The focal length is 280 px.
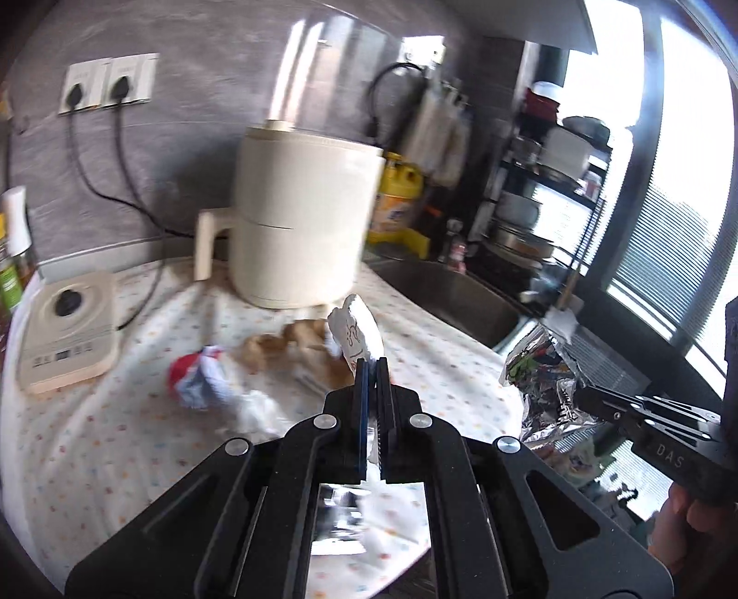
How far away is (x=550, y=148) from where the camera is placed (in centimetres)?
53.4

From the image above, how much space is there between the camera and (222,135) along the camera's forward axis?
404mm

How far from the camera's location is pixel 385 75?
0.53m

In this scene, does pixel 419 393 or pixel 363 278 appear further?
pixel 363 278

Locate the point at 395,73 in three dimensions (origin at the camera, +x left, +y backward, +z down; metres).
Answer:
(-0.066, -0.540, -0.545)

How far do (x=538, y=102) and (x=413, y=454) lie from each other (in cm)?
83.1

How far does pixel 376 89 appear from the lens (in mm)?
540

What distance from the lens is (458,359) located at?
406 mm

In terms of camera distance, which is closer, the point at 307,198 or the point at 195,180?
the point at 307,198

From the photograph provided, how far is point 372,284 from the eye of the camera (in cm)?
54.7

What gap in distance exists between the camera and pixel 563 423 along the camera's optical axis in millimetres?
144

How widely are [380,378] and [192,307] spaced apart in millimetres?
368

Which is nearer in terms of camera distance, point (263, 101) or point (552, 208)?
point (263, 101)

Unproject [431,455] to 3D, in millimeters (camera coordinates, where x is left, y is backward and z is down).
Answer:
(-16, -62, 40)

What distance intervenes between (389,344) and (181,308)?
316 millimetres

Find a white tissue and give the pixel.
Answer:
(358,331)

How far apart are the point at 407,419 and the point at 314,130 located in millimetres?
601

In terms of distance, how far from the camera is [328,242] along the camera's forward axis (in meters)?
0.39
